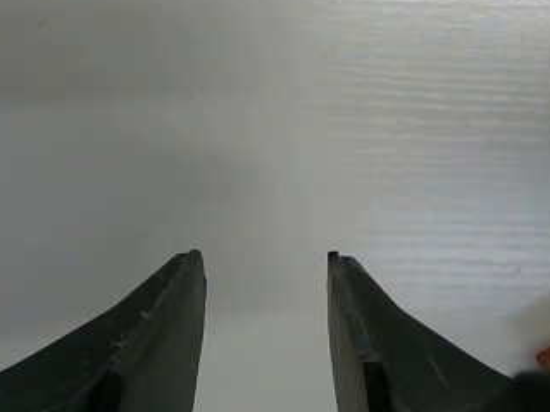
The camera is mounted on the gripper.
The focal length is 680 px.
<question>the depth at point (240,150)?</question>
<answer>~8.0 inches</answer>
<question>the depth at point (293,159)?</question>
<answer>~8.1 inches</answer>
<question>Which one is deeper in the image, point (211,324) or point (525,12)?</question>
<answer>point (211,324)</answer>
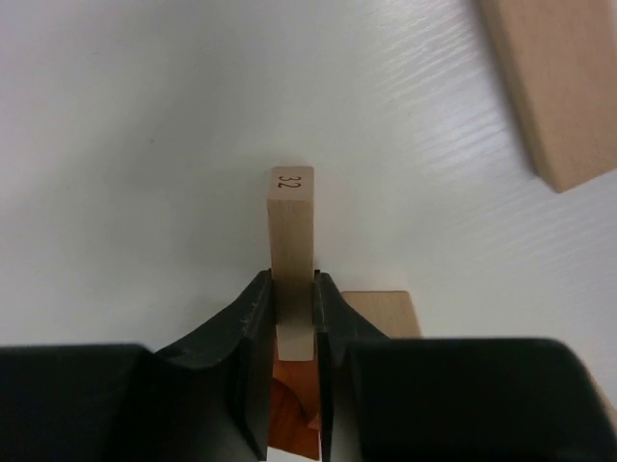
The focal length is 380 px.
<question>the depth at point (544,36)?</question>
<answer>~4.0 inches</answer>
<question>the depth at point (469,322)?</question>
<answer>~7.0 inches</answer>
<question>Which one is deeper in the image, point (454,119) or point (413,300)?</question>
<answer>point (413,300)</answer>
